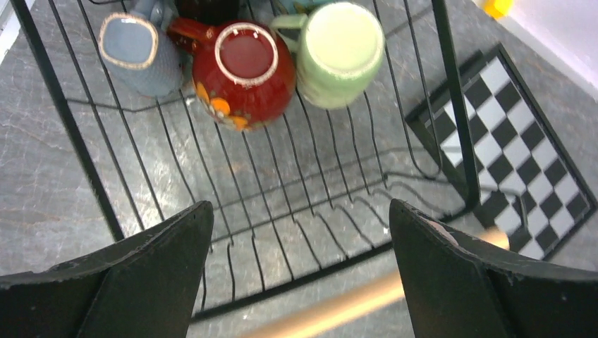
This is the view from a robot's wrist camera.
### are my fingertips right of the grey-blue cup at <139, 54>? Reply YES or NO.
YES

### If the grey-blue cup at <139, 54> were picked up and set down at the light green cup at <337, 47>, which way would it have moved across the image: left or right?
right

